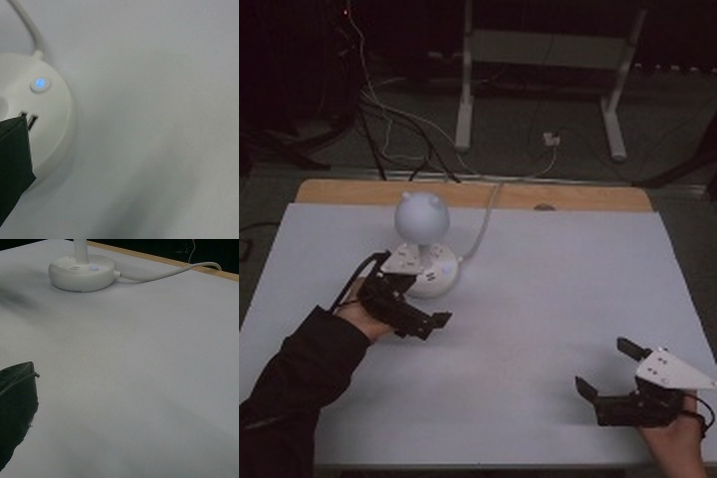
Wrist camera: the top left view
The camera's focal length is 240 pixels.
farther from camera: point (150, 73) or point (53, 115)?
point (150, 73)
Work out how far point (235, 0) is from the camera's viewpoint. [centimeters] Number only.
30.3
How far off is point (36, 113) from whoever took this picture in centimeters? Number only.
18.1
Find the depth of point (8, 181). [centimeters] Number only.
7.6
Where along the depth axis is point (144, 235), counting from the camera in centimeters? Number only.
17.1
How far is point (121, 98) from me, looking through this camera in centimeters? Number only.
22.5
